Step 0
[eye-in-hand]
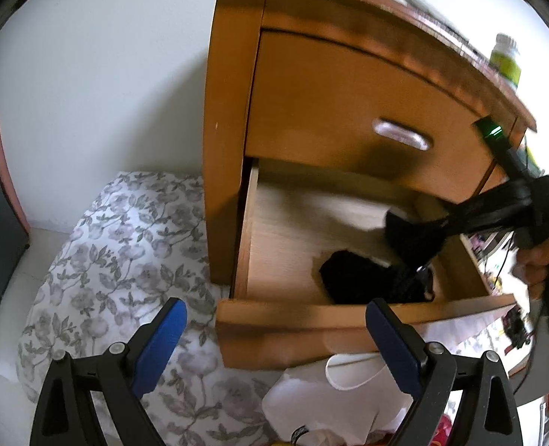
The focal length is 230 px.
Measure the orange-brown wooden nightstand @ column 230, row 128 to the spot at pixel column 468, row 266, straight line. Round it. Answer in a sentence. distance from the orange-brown wooden nightstand @ column 230, row 128 to the spot at pixel column 468, row 266 is roughly 40 centimeters
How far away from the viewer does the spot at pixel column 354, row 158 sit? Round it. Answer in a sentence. The range from the camera to the spot at pixel column 354, row 158 is 26 centimeters.
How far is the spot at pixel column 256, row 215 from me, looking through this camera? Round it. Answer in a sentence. The estimated depth of the spot at pixel column 256, row 215 from the camera is 34 centimeters.
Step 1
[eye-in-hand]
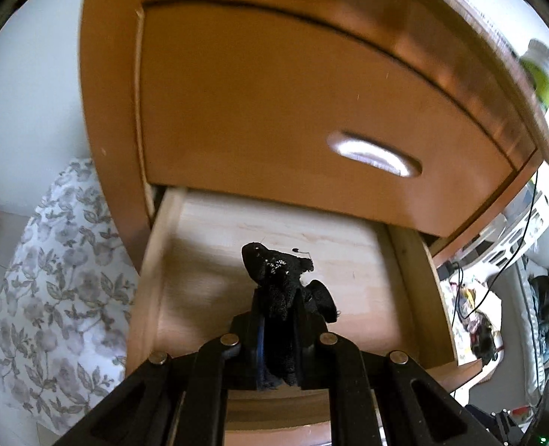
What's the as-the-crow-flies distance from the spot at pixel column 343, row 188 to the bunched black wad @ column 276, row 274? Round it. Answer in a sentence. The bunched black wad @ column 276, row 274 lies at a distance from the spot at pixel column 343, row 188 of about 11 centimeters.
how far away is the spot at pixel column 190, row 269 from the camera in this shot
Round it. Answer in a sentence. The distance from the camera to the spot at pixel column 190, row 269 is 25 centimeters.
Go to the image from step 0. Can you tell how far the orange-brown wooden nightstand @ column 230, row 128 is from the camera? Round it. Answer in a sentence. Seen from the camera, the orange-brown wooden nightstand @ column 230, row 128 lies at a depth of 23 centimeters.
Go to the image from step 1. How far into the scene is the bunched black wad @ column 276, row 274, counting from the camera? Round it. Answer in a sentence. Looking through the camera, the bunched black wad @ column 276, row 274 is about 12 centimeters away.
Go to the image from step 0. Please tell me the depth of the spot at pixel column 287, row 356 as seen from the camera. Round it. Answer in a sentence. Looking through the camera, the spot at pixel column 287, row 356 is about 18 centimeters away.
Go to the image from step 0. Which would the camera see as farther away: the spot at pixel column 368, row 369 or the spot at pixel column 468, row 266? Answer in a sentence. Between the spot at pixel column 368, row 369 and the spot at pixel column 468, row 266, the greater distance from the camera belongs to the spot at pixel column 468, row 266.
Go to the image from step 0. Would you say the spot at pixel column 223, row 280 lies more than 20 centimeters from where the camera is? Yes
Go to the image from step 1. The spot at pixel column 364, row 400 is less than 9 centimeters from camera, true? Yes
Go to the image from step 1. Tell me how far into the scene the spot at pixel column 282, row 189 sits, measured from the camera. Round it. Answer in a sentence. The camera sees the spot at pixel column 282, row 189 at a depth of 20 centimeters.
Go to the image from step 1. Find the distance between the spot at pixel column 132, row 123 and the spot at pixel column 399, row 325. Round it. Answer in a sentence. Taking depth into account, the spot at pixel column 132, row 123 and the spot at pixel column 399, row 325 are 38 centimeters apart.
